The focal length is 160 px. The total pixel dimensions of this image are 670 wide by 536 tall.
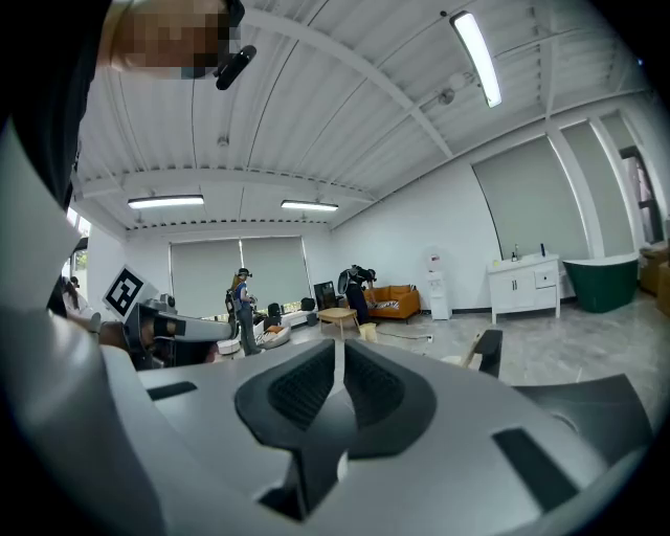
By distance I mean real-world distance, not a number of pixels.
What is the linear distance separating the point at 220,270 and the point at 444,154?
210.64 inches

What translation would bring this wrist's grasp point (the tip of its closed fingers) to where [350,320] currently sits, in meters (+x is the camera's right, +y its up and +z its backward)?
(0.240, -1.339, -3.653)

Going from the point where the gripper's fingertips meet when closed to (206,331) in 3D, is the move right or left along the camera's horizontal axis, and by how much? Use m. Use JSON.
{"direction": "left", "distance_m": 0.167}

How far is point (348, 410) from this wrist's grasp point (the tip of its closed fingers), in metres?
0.43

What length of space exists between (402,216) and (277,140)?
8.807 feet

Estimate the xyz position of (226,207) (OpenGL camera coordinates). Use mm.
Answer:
(-2322, 1155, -2707)

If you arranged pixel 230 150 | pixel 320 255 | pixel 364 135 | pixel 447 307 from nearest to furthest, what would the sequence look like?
1. pixel 230 150
2. pixel 364 135
3. pixel 447 307
4. pixel 320 255

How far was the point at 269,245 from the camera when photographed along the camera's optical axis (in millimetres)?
4123

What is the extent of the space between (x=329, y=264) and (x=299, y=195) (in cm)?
244.5

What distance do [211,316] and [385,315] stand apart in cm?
403.0

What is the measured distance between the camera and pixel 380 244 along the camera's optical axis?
3.72 metres

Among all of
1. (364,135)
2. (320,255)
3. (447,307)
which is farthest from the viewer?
(320,255)

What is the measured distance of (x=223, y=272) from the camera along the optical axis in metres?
3.40

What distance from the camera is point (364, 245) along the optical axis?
410.0 cm

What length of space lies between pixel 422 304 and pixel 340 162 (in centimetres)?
306.9

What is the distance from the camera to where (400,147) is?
6.738ft

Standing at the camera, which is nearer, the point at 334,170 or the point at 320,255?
the point at 334,170

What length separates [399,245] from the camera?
3325 millimetres

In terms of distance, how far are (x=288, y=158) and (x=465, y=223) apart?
298.1 centimetres

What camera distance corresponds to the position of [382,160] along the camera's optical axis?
2376 mm

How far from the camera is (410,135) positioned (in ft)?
5.91

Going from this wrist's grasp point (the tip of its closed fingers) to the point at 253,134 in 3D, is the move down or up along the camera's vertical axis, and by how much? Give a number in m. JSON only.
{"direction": "up", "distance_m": 1.536}

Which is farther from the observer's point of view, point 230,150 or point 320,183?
point 320,183

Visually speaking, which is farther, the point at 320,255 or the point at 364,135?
the point at 320,255

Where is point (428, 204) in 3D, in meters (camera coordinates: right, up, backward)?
(1.688, 1.150, -2.702)

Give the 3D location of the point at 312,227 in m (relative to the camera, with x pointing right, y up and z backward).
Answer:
(-0.883, 1.153, -4.825)

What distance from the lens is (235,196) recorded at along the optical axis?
243.2 cm
